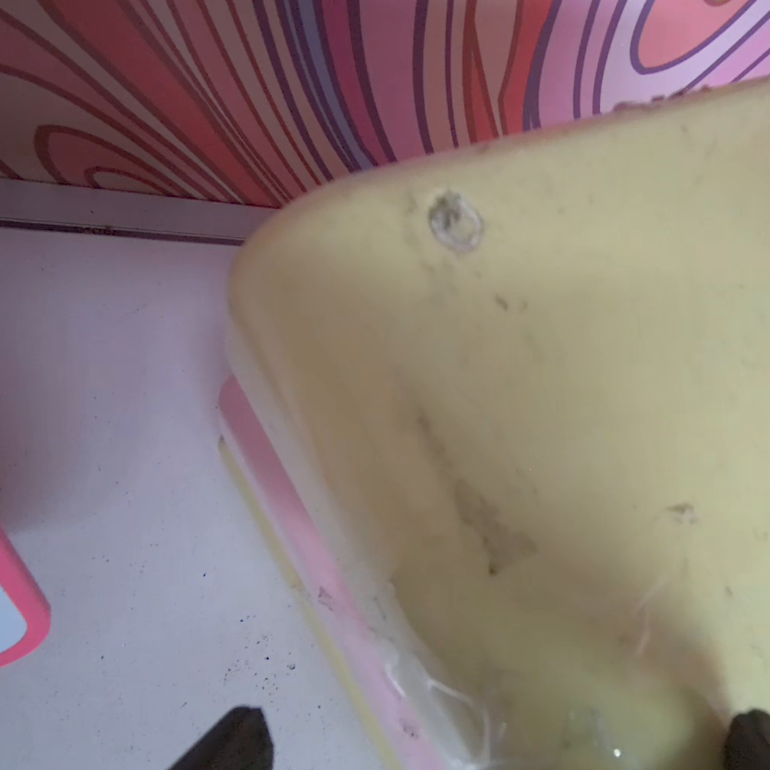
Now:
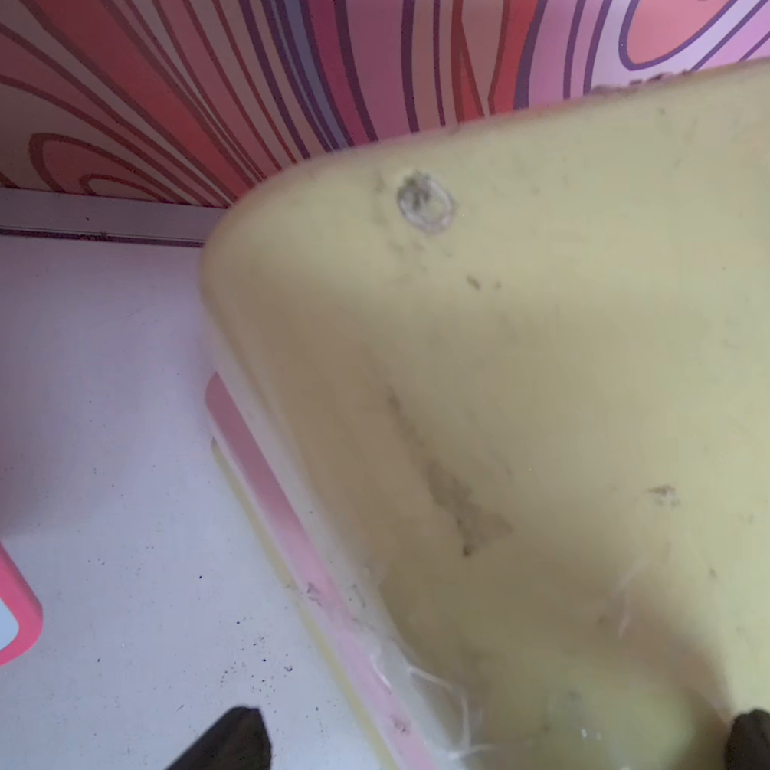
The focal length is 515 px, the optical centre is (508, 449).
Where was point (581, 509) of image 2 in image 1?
[603, 531]
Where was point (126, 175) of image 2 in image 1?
[132, 169]
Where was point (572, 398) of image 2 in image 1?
[596, 421]
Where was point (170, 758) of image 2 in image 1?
[173, 755]
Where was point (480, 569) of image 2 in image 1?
[507, 592]
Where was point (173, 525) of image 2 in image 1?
[178, 522]
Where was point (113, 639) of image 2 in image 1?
[117, 636]
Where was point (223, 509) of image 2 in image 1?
[227, 508]
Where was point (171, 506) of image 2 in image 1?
[175, 504]
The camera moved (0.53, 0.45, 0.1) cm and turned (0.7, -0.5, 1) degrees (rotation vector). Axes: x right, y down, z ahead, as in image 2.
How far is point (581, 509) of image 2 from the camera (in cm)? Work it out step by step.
Same point in image 1: (603, 531)
Lens distortion: small
With the camera's turn undone = (603, 531) rotated by (-0.7, 0.5, -1) degrees = (609, 536)
Parallax in x = 609 − 581 = 28 px
Pixels from centre = 609 − 508 = 101 px
Depth = (focal length × move right − pixels from centre × move ahead) / parallax = (515 × 0.53 − 101 × 0.1) / 28 = (272.95 − 10.1) / 28 = 262.85 / 28 = 9.4 cm
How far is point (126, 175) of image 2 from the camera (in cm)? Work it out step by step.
Same point in image 1: (132, 169)
Lens distortion: small, but non-square pixels can throw off triangulation
Depth ≈ 27.4 cm
